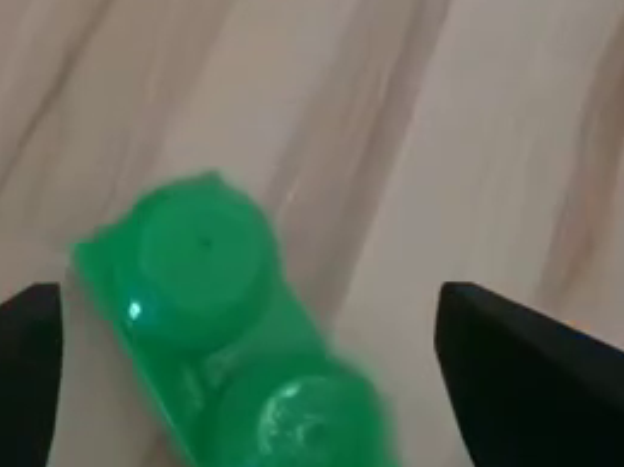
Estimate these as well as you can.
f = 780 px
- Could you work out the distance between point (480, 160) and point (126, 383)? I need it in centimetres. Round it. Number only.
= 9
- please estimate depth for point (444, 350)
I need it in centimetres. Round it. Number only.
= 11
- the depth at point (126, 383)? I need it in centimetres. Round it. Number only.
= 15
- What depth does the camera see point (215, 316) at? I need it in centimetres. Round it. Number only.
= 13
